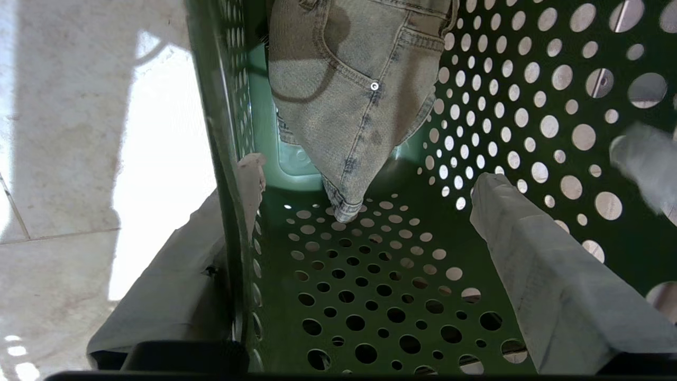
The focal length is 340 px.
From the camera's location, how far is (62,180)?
396 millimetres

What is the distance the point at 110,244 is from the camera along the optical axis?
45.0 centimetres

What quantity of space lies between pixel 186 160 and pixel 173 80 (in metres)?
0.099

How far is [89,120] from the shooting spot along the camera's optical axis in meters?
0.380

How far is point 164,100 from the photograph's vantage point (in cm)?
39.8

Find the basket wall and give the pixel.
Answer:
(227, 158)

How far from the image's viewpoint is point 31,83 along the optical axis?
34.7 cm

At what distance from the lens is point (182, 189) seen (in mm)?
453

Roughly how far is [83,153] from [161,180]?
0.086 m

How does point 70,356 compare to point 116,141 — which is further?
point 70,356

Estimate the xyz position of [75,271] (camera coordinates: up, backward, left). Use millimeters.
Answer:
(-100, -449, 347)

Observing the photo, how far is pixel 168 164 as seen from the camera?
0.432 meters

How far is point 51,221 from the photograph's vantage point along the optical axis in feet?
1.348

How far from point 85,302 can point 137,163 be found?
0.728 ft

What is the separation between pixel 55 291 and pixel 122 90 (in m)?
0.288

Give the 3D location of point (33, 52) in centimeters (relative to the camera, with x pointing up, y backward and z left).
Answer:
(14.3, -33.7, 30.3)

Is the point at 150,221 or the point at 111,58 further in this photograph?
the point at 150,221

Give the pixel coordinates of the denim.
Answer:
[354,95]
